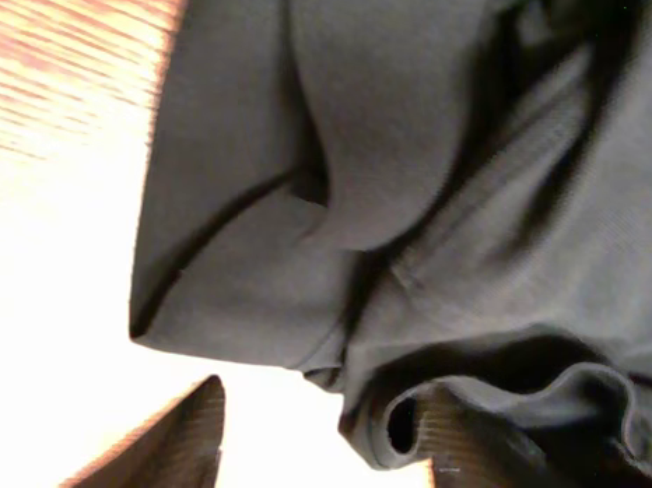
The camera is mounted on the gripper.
Determine the lateral and vertical displacement of the end effector required to align it with the garment seen at x=459, y=214 in the end effector's frame. Give it in inches.

right: 1.5 in, then up: 0.9 in

how far is the garment seen at x=459, y=214 in front of gripper along the direction its pointing
Give it in inches.

1.9 in

